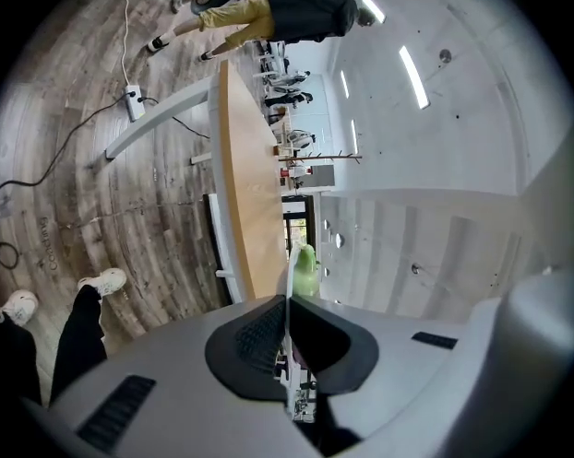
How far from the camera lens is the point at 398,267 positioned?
3.428 metres

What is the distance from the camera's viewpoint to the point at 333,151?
5143mm

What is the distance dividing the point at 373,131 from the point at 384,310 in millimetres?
6308

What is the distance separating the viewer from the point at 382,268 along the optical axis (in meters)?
4.271

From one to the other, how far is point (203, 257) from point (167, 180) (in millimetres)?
794

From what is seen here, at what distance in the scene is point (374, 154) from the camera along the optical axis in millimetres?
4132

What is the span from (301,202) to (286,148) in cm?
49.5

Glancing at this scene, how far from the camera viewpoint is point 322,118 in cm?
470.6

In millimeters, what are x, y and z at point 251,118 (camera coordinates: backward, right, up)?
(-436, -133, 417)

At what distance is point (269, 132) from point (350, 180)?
562.8cm

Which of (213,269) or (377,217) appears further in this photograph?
(377,217)

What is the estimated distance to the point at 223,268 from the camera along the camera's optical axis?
149.8 centimetres

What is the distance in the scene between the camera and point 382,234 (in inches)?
167.99

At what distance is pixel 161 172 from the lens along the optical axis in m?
0.802

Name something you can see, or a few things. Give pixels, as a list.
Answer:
- plate [290, 267]

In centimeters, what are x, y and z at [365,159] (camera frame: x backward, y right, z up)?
(-464.8, 303.7, 268.1)

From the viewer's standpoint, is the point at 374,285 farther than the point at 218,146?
Yes
